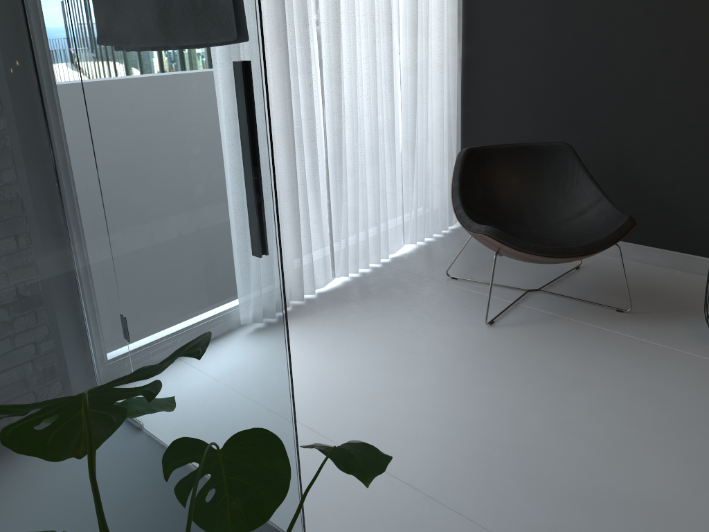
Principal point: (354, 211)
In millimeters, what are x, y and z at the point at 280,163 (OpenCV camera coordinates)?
(-347, -224, 2881)

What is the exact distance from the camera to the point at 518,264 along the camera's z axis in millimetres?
3426

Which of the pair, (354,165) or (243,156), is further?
(354,165)

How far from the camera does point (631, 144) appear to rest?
3.25 metres

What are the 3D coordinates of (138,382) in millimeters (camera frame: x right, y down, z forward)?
(-411, 326, 1165)

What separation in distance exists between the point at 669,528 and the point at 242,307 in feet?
4.28

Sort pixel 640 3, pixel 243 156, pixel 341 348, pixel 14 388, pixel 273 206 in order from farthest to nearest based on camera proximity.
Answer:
1. pixel 640 3
2. pixel 341 348
3. pixel 273 206
4. pixel 243 156
5. pixel 14 388

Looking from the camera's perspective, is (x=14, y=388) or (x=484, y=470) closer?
(x=14, y=388)

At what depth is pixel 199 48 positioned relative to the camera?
1142 mm

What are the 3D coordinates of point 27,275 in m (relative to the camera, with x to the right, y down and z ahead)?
(-0.52, 0.10, 0.98)

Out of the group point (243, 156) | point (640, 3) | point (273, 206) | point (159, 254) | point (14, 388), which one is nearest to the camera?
point (14, 388)

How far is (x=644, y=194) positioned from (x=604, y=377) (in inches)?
52.0

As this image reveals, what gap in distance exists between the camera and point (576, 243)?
9.33ft

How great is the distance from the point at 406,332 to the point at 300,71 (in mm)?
1296

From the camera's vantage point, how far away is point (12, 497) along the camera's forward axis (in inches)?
40.2

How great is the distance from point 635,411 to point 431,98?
82.3 inches

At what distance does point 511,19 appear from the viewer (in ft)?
11.6

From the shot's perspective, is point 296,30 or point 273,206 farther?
point 296,30

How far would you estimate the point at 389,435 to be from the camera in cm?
207

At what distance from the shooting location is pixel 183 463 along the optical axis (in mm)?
947

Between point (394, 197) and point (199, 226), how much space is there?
2.35 m

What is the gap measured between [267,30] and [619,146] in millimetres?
1965

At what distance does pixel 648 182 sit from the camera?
10.6 ft
